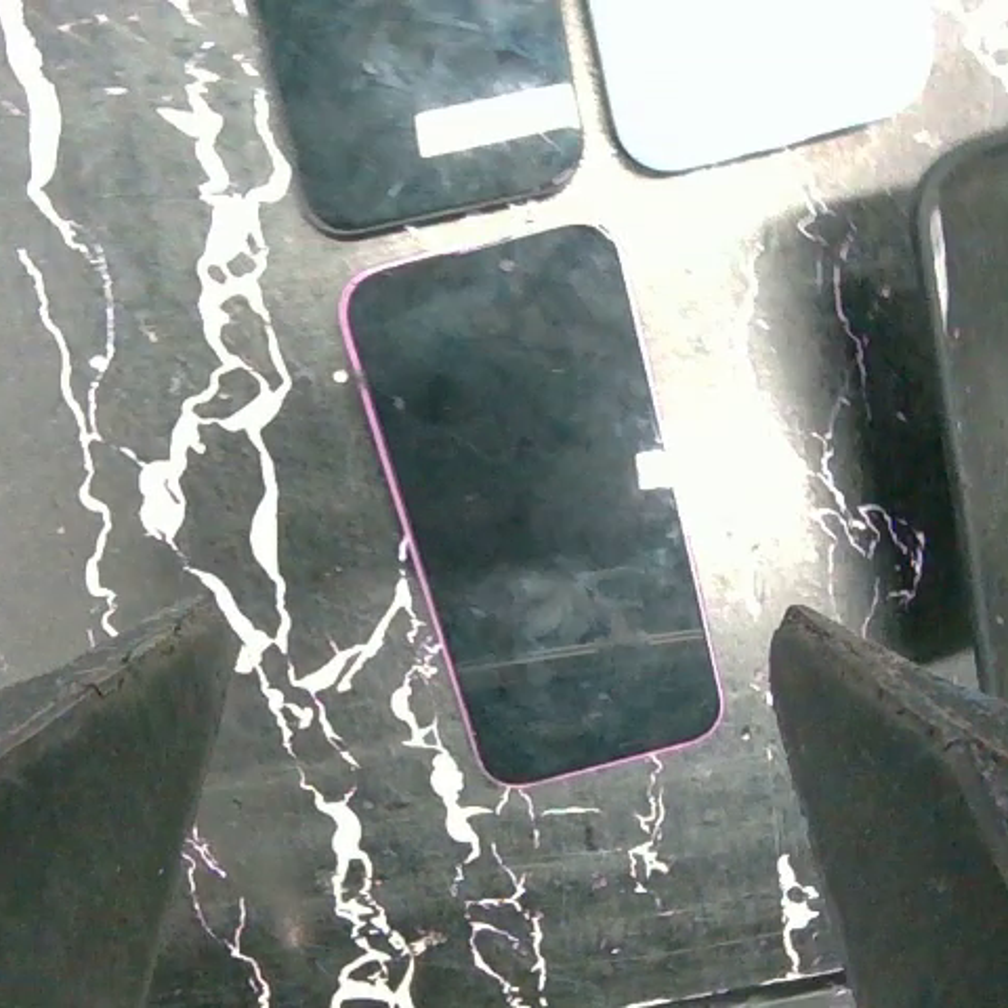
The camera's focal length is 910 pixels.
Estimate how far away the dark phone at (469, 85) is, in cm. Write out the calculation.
Real size ≈ 6.9 cm
Edges: (287, 122), (569, 65)
Size in pixels = √((569 - 287)² + (122 - 65)²) = 288 px
Distance from the camera = focal length × real size / size in pixels = 910 × 6.9 / 288 = 21.8 cm
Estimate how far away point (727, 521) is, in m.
0.248
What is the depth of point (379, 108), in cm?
21.6
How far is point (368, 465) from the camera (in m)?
0.239
